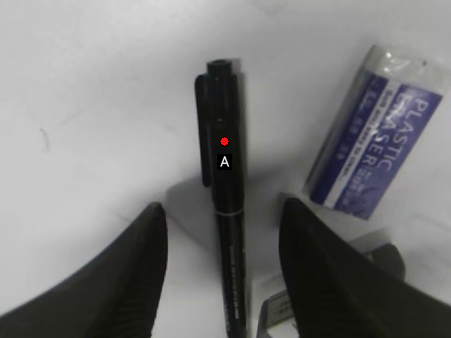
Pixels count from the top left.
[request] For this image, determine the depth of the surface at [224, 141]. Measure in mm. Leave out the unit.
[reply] 102
